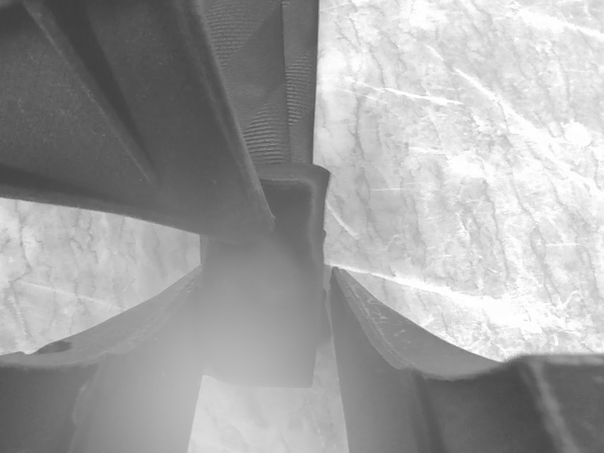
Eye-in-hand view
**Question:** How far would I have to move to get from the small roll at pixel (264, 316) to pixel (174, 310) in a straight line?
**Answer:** 32mm

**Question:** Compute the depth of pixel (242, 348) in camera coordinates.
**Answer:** 123mm

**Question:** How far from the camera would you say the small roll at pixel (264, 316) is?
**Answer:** 122mm

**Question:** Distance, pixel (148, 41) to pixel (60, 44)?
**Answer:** 15mm

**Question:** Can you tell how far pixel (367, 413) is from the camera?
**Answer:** 79mm

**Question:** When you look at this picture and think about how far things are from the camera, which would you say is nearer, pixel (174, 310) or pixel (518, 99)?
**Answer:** Pixel (174, 310)

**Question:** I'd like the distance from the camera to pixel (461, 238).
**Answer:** 161mm

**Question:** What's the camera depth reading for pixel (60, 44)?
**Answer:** 66mm

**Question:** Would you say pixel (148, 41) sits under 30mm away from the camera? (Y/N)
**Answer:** N

